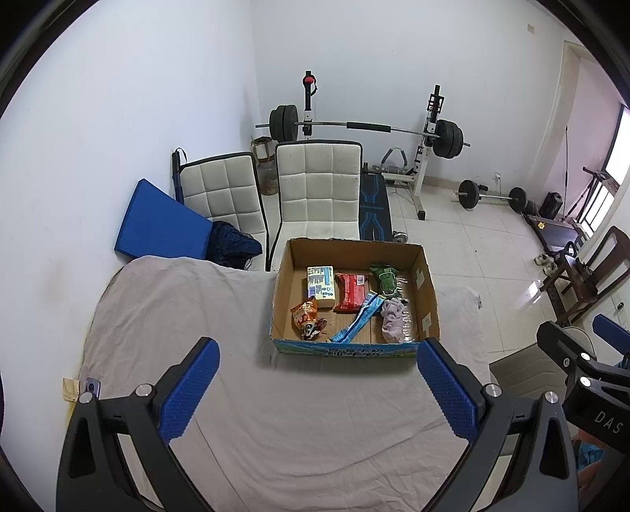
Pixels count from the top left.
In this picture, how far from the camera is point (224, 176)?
about 3.3 feet
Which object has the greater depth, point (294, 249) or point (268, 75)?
point (268, 75)
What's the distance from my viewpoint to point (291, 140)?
about 5.3 feet
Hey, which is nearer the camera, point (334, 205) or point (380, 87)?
point (334, 205)
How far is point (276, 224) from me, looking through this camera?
about 4.3 feet
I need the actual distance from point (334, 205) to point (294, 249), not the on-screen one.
about 2.0 feet
